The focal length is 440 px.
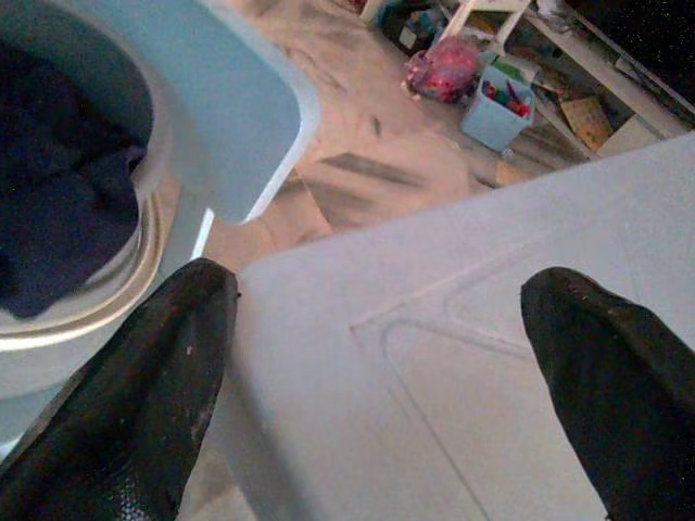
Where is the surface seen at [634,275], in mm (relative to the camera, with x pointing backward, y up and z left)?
(-190, -9, -125)

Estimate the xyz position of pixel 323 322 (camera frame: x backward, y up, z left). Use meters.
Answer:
(-0.112, -0.017, 0.007)

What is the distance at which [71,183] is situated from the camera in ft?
0.877

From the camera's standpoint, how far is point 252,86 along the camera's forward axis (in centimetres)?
40.0

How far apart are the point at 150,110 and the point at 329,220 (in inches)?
32.02

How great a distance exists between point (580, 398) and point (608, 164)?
197 millimetres

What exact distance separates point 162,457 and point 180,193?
0.518m

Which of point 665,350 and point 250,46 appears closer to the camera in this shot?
point 665,350

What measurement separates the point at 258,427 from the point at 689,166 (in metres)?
0.315

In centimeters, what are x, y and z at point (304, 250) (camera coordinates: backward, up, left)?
(-12.1, 0.1, 1.2)

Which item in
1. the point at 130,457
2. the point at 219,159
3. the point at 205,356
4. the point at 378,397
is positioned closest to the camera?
the point at 130,457

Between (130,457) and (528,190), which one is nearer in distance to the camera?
(130,457)

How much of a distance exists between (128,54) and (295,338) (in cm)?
41.3

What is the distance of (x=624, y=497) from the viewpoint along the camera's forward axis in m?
0.070

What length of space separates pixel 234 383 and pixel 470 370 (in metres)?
0.065

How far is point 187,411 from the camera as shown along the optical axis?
73 mm

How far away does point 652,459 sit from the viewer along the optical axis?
64mm

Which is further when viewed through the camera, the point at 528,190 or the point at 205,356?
the point at 528,190

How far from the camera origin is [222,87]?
0.417 m

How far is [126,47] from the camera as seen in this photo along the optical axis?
1.357 feet

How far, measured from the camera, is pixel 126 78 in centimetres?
41.3

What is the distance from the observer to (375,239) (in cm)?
13.5

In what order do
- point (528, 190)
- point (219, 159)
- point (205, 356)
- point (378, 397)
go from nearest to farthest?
point (205, 356), point (378, 397), point (528, 190), point (219, 159)
